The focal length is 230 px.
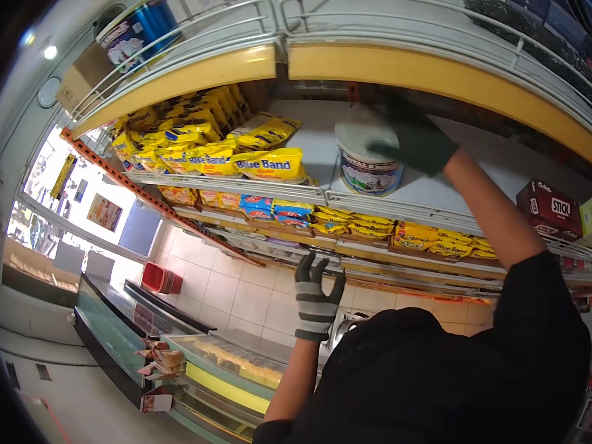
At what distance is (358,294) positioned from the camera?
1.95 meters

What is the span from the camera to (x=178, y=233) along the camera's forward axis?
2811 millimetres

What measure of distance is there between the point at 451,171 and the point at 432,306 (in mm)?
1978

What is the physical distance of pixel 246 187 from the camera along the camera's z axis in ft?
1.92

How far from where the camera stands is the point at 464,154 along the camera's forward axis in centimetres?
27.8

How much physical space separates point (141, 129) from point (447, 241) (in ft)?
3.81

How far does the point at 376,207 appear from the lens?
19.12 inches

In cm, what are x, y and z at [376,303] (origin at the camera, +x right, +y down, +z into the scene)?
(73.0, 74.8, 190.1)

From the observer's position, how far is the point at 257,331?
2047mm

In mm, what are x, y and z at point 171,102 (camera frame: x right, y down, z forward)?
(-468, -434, 657)

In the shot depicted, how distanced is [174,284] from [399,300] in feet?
8.02

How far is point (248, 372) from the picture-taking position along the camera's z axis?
1.25m

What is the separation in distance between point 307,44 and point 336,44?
2.9 cm

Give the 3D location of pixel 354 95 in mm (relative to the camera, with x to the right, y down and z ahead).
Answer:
(171, -400, 619)

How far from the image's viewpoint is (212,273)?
2439mm

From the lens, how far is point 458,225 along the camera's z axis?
42.6cm
